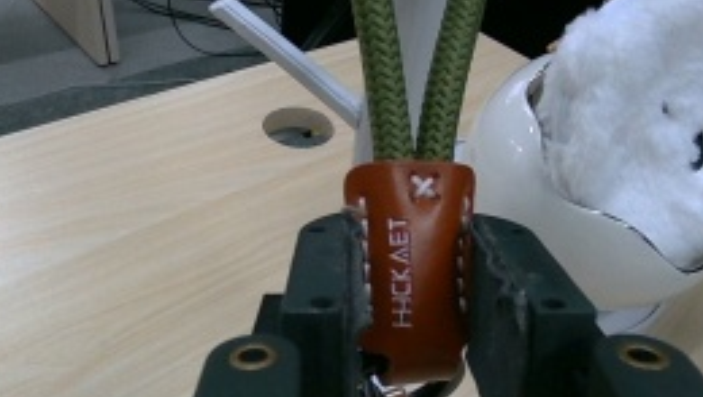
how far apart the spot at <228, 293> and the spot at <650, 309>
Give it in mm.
220
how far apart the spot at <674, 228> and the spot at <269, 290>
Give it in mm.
190
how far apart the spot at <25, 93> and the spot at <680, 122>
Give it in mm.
1594
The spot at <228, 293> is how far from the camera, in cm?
29.3
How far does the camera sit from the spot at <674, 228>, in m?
0.248
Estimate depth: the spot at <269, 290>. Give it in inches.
11.7
